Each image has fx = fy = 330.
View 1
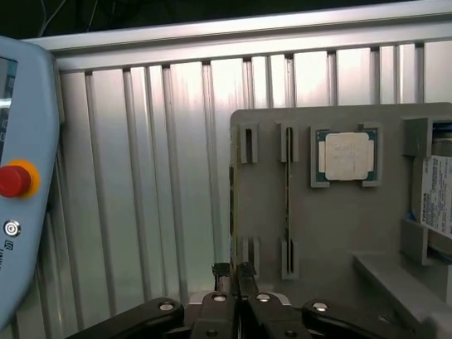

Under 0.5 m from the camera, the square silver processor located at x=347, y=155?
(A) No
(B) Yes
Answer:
B
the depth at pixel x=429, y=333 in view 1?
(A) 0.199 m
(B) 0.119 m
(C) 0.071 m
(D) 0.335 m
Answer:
A
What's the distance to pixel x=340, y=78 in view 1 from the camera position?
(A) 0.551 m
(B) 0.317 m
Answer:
B
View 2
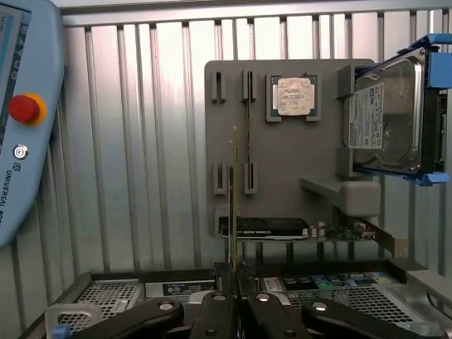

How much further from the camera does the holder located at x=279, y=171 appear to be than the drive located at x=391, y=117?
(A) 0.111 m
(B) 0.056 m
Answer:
A
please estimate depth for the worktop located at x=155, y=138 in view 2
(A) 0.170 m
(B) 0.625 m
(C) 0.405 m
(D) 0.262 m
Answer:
C
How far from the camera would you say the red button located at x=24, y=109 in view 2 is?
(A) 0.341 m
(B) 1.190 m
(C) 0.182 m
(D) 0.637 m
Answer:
A
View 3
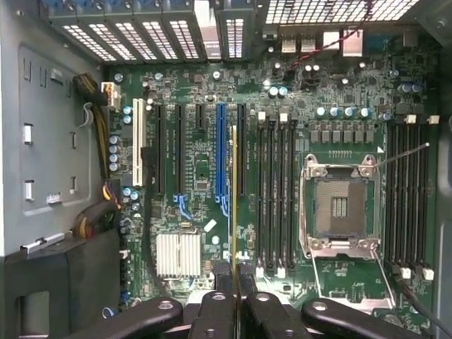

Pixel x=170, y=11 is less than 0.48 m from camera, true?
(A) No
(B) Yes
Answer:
B
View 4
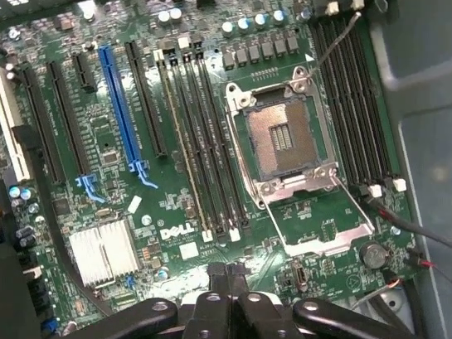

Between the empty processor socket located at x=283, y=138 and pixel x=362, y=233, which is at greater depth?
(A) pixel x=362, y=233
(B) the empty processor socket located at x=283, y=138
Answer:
B
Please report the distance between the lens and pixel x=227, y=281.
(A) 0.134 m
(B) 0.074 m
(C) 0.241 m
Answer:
A
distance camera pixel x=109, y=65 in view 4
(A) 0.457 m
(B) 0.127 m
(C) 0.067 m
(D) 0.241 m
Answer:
D
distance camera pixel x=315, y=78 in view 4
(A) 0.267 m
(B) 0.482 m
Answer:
A
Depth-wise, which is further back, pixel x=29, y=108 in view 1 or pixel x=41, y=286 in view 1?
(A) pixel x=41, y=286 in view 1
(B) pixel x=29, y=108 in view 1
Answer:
A
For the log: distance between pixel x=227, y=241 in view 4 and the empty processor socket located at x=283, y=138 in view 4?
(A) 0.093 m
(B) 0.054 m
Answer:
A
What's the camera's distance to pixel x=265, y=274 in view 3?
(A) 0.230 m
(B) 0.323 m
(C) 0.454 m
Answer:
B
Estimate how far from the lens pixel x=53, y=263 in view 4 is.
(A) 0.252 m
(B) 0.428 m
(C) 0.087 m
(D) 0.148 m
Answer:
A
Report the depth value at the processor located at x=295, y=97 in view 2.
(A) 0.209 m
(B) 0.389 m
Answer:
B
